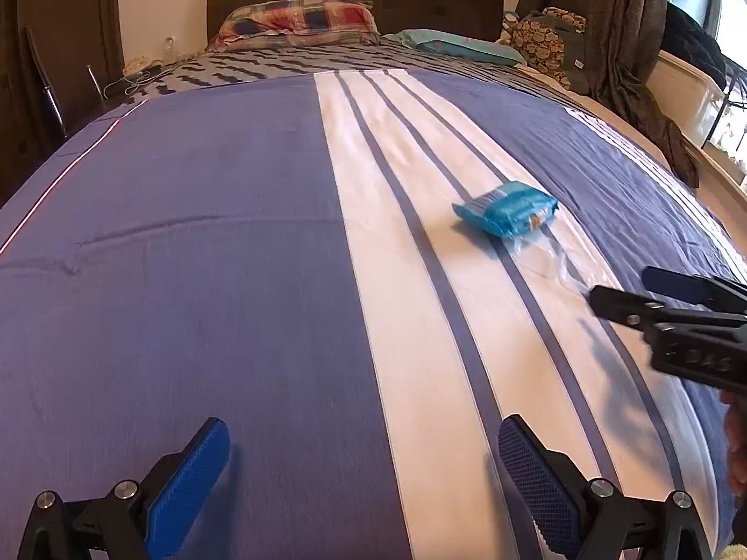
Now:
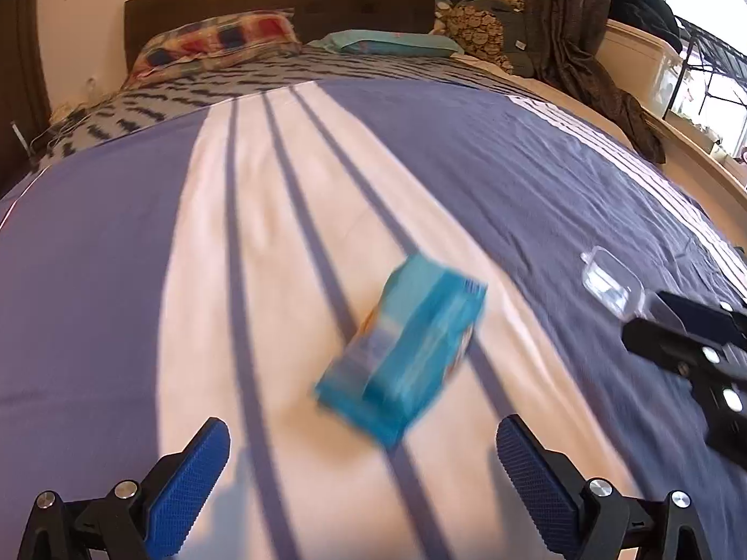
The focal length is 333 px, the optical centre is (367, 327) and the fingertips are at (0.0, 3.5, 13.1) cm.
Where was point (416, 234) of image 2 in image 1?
[506, 173]
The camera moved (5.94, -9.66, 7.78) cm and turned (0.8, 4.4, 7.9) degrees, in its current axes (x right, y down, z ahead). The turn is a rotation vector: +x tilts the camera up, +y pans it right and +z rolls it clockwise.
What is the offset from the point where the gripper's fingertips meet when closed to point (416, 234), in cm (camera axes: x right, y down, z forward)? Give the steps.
Same point in image 1: (506, 173)
Lens distortion: too large to triangulate
Depth ≈ 20.7 cm
Right of the camera ≈ 3.2 cm
Down from the camera ≈ -6.0 cm
From the fingertips = (right, down, depth) − fingertips = (3.2, -6.0, 20.7) − (0.0, 3.5, 13.1) = (3.2, -9.5, 7.6) cm
Would closing now pinch that exact spot? no
